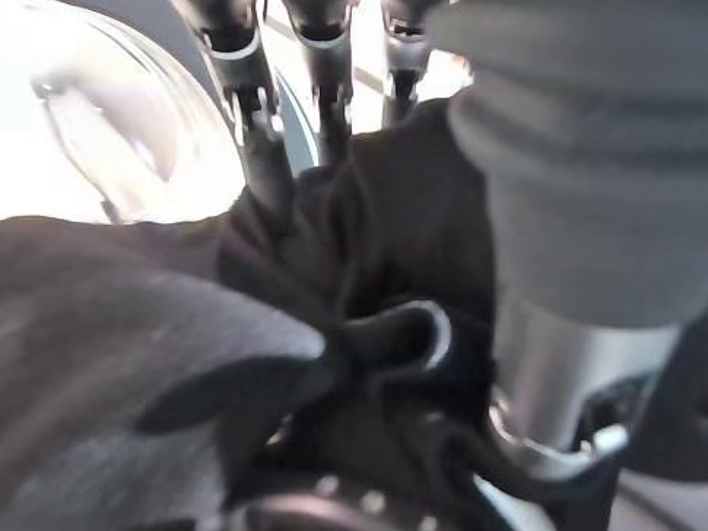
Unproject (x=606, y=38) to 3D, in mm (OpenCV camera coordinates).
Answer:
(20, -18, 37)

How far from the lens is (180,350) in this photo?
8.1 centimetres

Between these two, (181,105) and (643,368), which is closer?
(643,368)

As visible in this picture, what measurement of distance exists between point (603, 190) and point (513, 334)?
0.089 ft

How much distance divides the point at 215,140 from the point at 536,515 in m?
0.418

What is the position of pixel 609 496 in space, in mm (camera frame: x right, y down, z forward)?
(40, 36, 73)

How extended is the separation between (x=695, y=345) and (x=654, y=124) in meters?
0.053

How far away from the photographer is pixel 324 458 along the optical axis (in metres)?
0.077

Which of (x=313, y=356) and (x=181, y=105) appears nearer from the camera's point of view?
(x=313, y=356)

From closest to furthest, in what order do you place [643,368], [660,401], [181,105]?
[643,368] < [660,401] < [181,105]

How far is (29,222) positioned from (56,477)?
63 mm

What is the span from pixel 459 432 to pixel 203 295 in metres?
0.053

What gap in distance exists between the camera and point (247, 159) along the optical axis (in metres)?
0.110

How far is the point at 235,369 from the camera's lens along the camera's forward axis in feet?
0.259

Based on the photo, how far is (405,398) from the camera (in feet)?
0.264

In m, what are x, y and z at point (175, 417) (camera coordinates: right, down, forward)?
(-0.030, 0.026, 0.077)

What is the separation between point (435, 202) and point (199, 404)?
0.057 metres

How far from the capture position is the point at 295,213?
0.110 metres

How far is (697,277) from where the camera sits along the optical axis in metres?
0.051

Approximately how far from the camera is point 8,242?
0.103m

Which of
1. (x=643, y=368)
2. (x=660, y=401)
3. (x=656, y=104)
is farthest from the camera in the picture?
(x=660, y=401)

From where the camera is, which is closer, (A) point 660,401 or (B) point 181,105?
(A) point 660,401

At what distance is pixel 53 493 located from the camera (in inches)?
2.83
